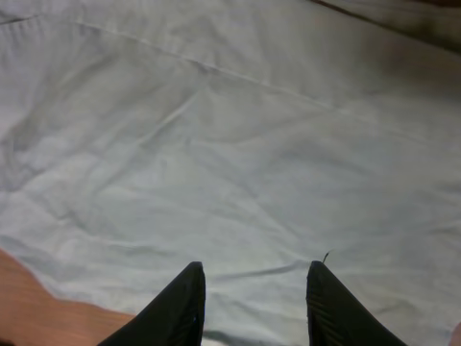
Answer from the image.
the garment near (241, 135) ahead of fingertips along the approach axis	6 inches.
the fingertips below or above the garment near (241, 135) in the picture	Below.
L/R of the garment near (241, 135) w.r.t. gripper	Left.
